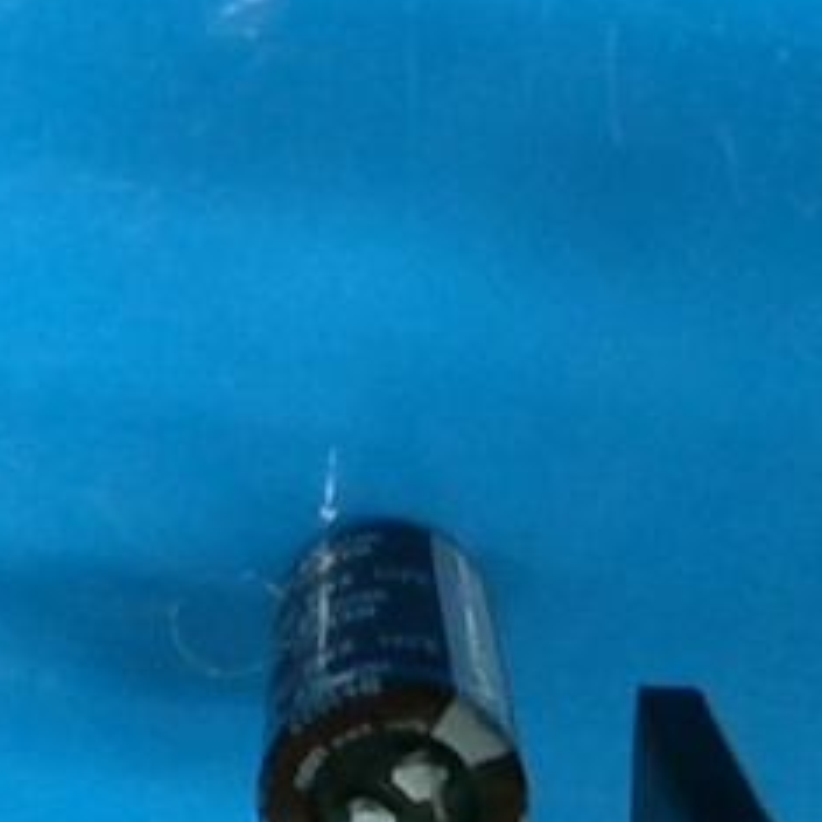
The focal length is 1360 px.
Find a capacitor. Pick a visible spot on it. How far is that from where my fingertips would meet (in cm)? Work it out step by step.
Where the fingertips would meet: pixel (272, 776), depth ≈ 16.4 cm
Capacitor: pixel (397, 711), depth ≈ 14.8 cm
Forward = object depth − fingertip depth = 14.8 − 16.4 = -1.6 cm
Right of the fingertips ≈ 1.5 cm
Down from the fingertips ≈ -1.3 cm
Distance = √(forward² + right² + down²) = √((-1.6)² + 1.5² + (-1.3)²) = 2.5 cm
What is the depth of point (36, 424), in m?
0.181
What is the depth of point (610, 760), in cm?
19.4
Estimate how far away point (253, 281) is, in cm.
17.7
